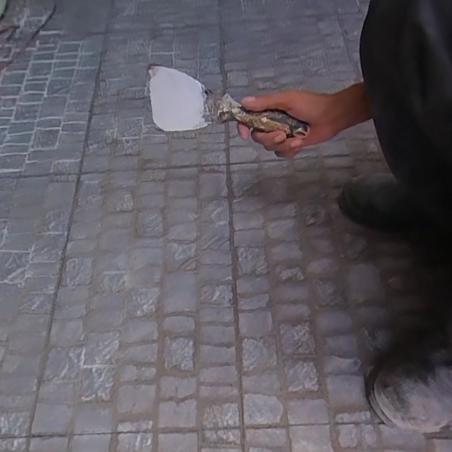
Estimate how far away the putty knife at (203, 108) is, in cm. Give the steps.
Edges: (147, 71), (308, 133)
Actual span parallel to the image plane ≈ 21.8 cm
Span in the image = √((308 − 147)² + (133 − 71)²) = 173 px
Focal length ≈ 340 px
Distance = focal length × actual span / span in the image = 340 × 21.8 / 173 = 42.8 cm
